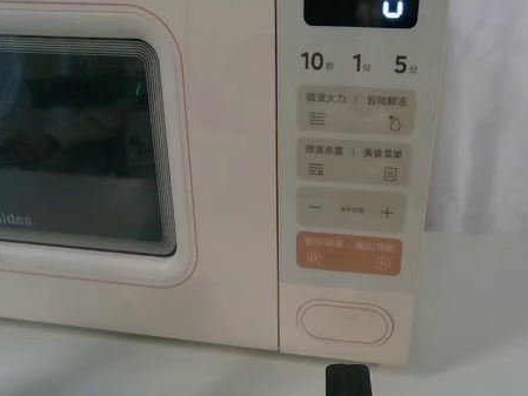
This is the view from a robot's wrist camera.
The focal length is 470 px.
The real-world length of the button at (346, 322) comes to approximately 5.8 centimetres.
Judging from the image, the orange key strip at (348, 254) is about 5.8 centimetres long.
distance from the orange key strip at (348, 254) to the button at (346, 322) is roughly 4.6 centimetres
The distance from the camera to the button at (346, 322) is 27.8 centimetres.
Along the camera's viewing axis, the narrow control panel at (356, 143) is 23.6 centimetres out.
